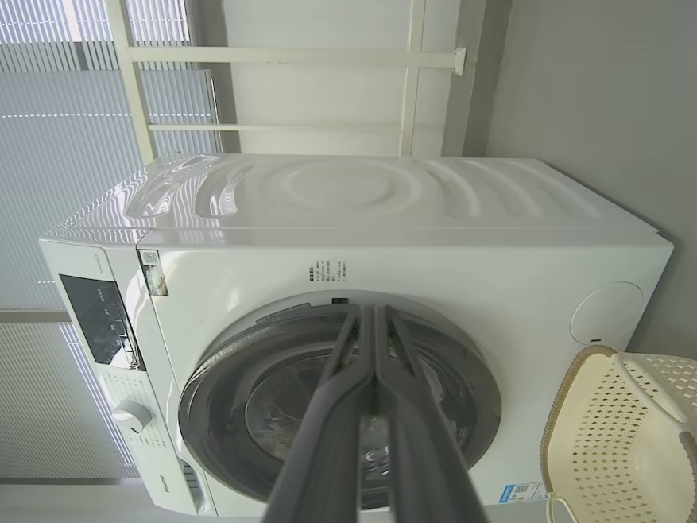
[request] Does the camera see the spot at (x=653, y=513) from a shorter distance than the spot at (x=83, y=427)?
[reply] Yep
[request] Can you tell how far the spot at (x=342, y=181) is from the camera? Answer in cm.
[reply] 63.9 centimetres, roughly.
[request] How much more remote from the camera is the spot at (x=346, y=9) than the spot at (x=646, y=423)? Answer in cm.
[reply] Roughly 50.2 centimetres.
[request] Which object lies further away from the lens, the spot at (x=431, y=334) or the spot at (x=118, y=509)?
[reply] The farther one is the spot at (x=118, y=509).
